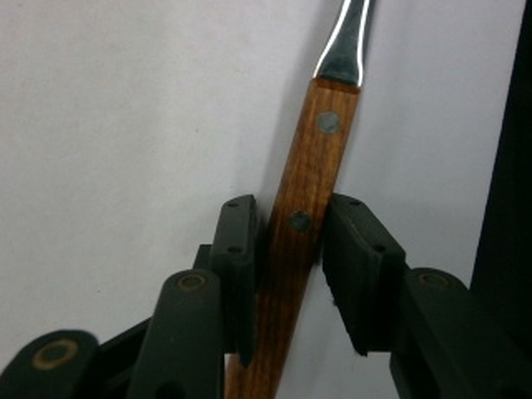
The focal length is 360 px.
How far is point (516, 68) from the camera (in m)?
0.10
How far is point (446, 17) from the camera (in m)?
0.10
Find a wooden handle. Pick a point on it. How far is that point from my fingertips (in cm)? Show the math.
Where the fingertips would meet: pixel (293, 220), depth ≈ 11.2 cm
Wooden handle: pixel (313, 162), depth ≈ 8.6 cm
Ahead = object depth - fingertip depth = 8.6 - 11.2 = -2.6 cm
Right of the fingertips ≈ 0.2 cm
Down from the fingertips ≈ -1.5 cm
Total distance = sqrt(ahead^2 + right^2 + down^2) = sqrt((-2.6)^2 + 0.2^2 + (-1.5)^2) = 3.0 cm
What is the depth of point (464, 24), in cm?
10.0
